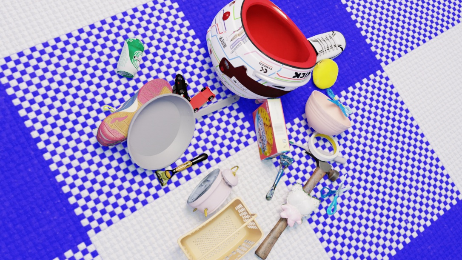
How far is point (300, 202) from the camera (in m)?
1.040
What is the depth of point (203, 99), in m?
1.071
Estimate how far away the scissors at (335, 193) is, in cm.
112.2
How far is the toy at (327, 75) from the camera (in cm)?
119.3
